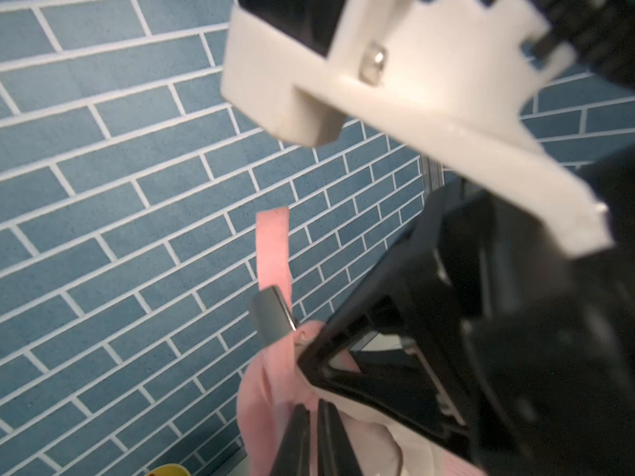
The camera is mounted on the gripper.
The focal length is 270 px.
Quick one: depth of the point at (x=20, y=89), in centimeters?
28.2 cm

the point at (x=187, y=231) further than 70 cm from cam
no

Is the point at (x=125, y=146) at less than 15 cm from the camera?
no

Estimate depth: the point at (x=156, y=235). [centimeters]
36.8 cm

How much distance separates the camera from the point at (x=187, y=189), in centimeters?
38.3 cm

